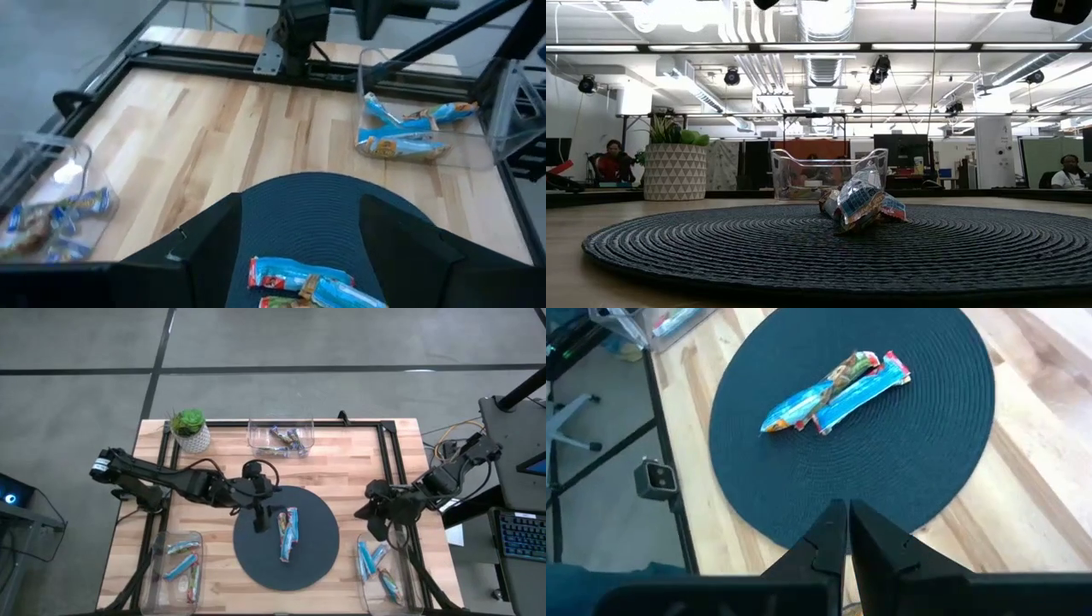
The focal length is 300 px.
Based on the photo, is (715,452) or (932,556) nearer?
(932,556)

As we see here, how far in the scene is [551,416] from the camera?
1975mm

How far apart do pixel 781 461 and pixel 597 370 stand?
247.4cm

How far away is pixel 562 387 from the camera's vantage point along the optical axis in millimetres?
2317

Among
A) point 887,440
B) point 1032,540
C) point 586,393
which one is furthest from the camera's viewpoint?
point 586,393

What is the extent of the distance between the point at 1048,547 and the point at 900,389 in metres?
0.22

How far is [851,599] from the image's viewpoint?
31.6 centimetres

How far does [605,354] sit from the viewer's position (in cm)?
220.5

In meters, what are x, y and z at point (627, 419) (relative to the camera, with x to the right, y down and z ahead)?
(-1.209, -0.267, 1.893)

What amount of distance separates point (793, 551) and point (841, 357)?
1.215 feet

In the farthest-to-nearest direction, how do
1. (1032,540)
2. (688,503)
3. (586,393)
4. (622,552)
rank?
(586,393) > (622,552) > (688,503) > (1032,540)

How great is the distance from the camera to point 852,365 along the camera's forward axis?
1.196ft

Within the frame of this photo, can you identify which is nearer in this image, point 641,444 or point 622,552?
point 622,552

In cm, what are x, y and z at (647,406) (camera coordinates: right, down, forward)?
(-105.1, -34.6, 185.0)

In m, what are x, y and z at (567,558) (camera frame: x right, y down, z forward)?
(-1.471, 0.564, 1.757)

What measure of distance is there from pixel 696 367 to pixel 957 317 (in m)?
0.41

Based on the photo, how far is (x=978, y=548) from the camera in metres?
0.28

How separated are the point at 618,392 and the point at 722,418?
201.6 centimetres

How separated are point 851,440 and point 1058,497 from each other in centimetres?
21.2

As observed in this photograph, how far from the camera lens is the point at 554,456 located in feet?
6.76

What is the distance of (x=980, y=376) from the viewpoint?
322 mm

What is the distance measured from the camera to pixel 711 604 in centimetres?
3.4

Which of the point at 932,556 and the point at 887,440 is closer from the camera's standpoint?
the point at 932,556
